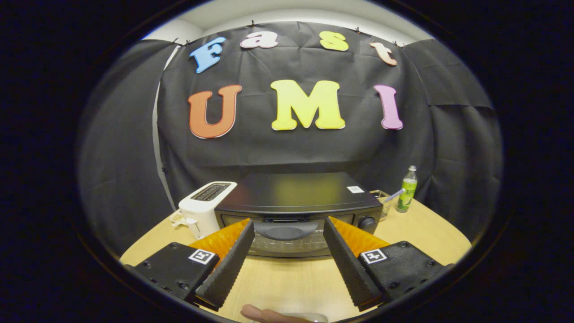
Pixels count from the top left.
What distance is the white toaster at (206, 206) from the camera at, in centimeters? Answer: 29.8
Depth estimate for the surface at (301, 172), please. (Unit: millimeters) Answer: 647
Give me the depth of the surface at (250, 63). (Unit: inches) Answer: 23.3
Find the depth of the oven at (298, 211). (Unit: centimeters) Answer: 23.7
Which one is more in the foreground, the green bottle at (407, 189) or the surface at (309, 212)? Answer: surface at (309, 212)
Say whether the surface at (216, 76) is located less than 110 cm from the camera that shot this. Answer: Yes.
